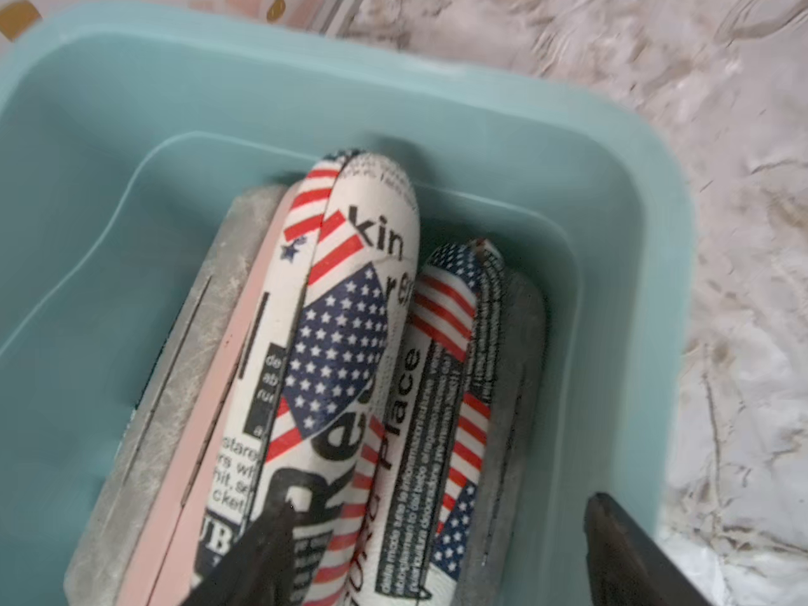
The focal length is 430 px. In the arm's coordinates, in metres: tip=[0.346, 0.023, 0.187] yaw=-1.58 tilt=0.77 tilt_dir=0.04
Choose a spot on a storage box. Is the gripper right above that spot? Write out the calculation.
Storage box: pixel (142, 109)
Spot straight below the gripper: (445, 486)
Error right in the picture ≈ -0.118 m
Error up in the picture ≈ 0.129 m
Picture right, in the arm's axes = (cos(yaw), sin(yaw)) = (cos(-1.58), sin(-1.58)) = (-0.009, -1.000)
Picture up, in the arm's axes = (-sin(yaw), cos(yaw)) = (1.000, -0.009)
Move = error right * picture right + error up * picture up = -0.118 * (-0.009, -1.000) + 0.129 * (1.000, -0.009) = (0.130, 0.117) m
Goal = tip + move = (0.346, 0.023) + (0.130, 0.117) = (0.476, 0.140) m
Length of the move = sqrt(0.130^2 + 0.117^2) = 0.175 m
Lined up (within 0.02 m)? 0.175 >= 0.02, so no
